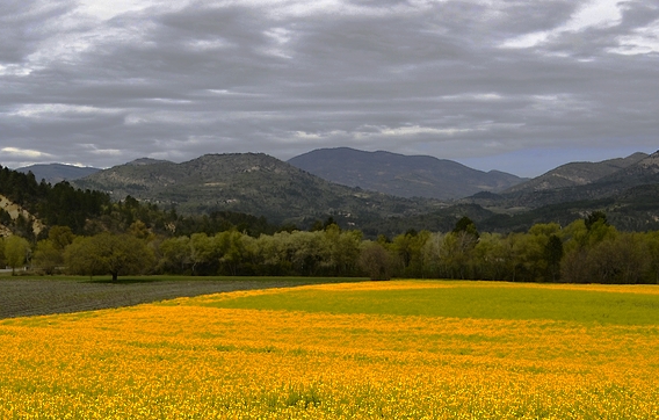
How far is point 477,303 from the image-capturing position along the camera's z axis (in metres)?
57.8

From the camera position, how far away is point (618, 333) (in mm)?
40702

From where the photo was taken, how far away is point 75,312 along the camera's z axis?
56713mm

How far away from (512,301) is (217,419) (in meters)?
49.9

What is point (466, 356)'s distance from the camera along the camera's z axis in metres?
30.0

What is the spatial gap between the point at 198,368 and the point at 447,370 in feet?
26.3

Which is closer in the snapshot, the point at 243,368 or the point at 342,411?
the point at 342,411

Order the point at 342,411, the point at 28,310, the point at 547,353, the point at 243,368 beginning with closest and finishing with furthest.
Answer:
the point at 342,411, the point at 243,368, the point at 547,353, the point at 28,310

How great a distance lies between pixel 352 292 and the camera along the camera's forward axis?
230ft

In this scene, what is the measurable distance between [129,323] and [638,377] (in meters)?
31.4

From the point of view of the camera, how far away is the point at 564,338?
125 feet

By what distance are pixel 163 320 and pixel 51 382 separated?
30.5m

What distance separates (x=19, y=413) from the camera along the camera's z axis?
42.1 feet

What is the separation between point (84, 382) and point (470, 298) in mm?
47909

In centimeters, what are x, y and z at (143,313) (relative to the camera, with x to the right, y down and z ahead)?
(-1397, 785, 5291)

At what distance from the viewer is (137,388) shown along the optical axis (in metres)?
16.4

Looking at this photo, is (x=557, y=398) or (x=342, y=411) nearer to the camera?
(x=342, y=411)

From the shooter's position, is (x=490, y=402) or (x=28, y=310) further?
(x=28, y=310)

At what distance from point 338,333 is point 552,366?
1514cm

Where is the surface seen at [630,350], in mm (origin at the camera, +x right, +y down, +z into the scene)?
(13505, 6524, 34003)

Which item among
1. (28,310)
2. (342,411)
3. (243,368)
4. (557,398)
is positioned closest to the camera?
(342,411)

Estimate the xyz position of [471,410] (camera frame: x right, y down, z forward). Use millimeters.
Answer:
(2953, 4250, 15337)

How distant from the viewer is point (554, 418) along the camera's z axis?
1455 cm
